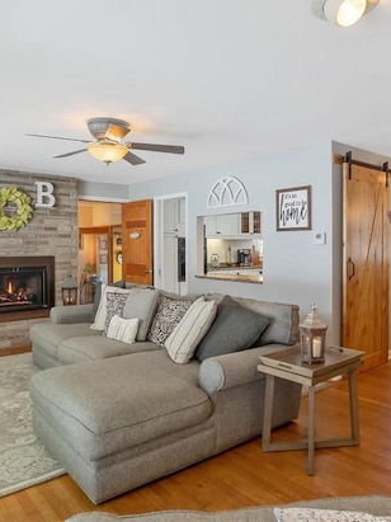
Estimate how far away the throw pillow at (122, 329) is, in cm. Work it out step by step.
Edges: (107, 326), (137, 332)
True span ≈ 26.3 cm
Span in pixels = √((137 − 107)² + (332 − 326)²) = 31 px
Focal length ≈ 410 px
Distance from the camera = focal length × true span / span in pixels = 410 × 26.3 / 31 = 347.8 cm
